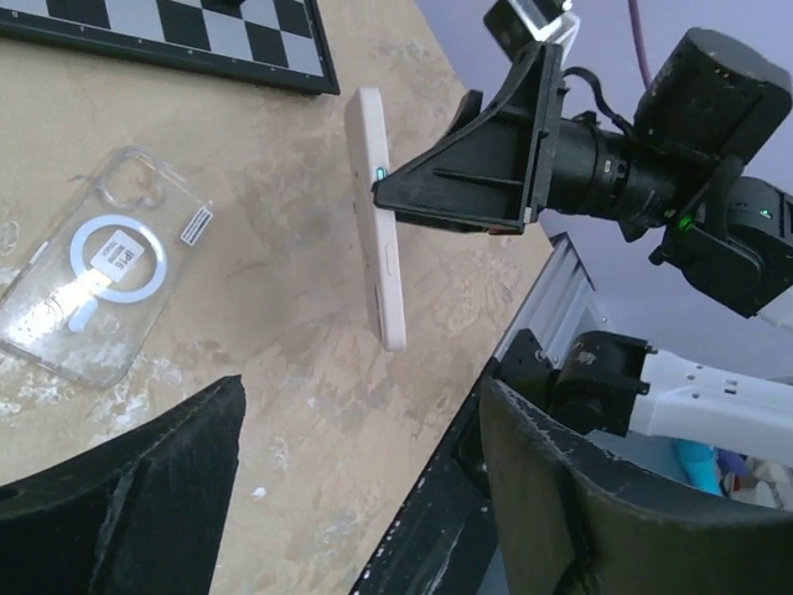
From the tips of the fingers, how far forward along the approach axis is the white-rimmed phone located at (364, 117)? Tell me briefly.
Close to 0.180 m.
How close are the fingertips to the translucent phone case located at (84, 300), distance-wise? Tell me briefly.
Roughly 0.241 m.
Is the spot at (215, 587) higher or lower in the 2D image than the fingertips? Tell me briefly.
The spot at (215, 587) is lower in the 2D image.
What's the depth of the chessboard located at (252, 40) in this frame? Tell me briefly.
That's 0.424 m.
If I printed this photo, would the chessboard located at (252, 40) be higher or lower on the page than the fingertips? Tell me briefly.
In the photo, the chessboard located at (252, 40) appears higher than the fingertips.
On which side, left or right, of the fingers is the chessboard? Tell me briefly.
I'd say left.
